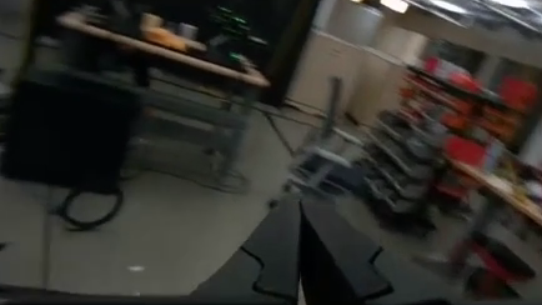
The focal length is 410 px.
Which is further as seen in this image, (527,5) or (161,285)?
(527,5)

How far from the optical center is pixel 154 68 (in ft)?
8.646

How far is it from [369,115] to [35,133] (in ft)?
13.538

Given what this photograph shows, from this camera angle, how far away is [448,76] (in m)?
3.791

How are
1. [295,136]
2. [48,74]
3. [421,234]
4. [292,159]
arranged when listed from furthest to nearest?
[295,136]
[292,159]
[421,234]
[48,74]

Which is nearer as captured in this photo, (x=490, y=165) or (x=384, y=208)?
(x=490, y=165)

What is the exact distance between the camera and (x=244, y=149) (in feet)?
13.090

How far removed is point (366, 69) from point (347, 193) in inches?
105.78

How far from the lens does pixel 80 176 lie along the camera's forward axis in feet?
7.751

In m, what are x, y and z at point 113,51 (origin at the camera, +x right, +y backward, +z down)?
(-0.997, -2.517, -0.634)

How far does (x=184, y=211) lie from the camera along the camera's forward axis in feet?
8.521

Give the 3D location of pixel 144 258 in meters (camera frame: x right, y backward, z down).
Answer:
(-0.654, -2.068, 0.543)

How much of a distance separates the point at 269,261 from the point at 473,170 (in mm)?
3467

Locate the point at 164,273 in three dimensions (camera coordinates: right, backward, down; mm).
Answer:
(-541, -2034, 609)

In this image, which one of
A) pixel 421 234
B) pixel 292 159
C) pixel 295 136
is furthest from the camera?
pixel 295 136

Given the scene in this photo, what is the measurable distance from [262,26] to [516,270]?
3553mm

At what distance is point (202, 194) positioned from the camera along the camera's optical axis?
2.890 m

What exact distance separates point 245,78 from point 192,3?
6.793 ft

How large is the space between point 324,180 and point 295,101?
268.3cm

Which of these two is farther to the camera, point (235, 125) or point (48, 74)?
point (235, 125)

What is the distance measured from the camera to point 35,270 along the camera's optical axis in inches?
68.04

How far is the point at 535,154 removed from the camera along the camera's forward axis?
15.987 ft

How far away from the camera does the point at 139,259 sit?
2.042 meters
